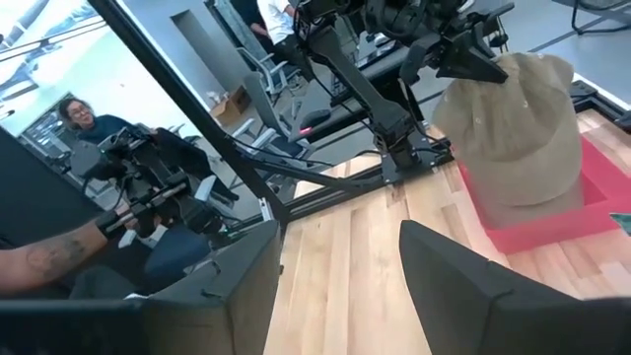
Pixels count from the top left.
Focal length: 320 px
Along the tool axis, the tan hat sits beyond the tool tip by 32.4 cm.
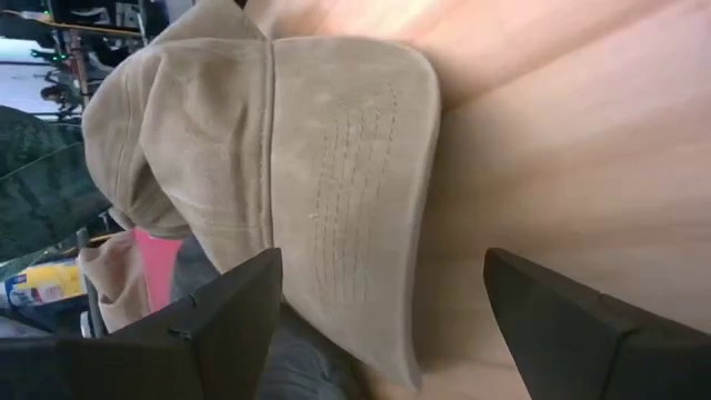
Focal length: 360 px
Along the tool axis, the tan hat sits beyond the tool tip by 5.5 cm.
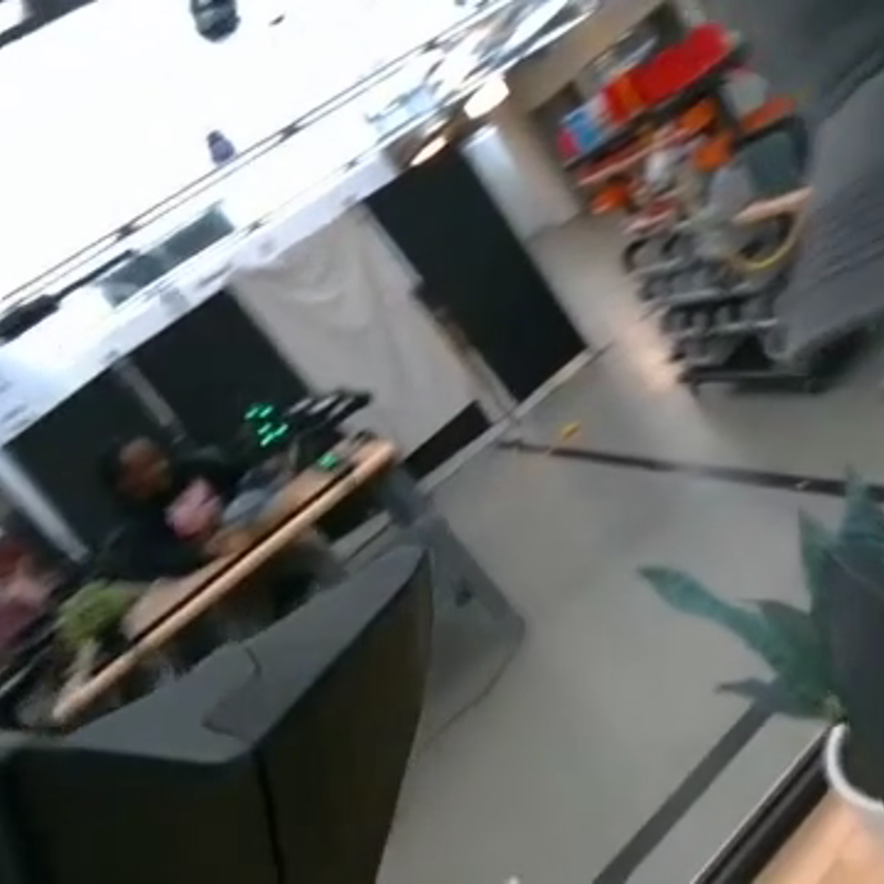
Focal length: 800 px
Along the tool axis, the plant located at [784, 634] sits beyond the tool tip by 28.4 cm.
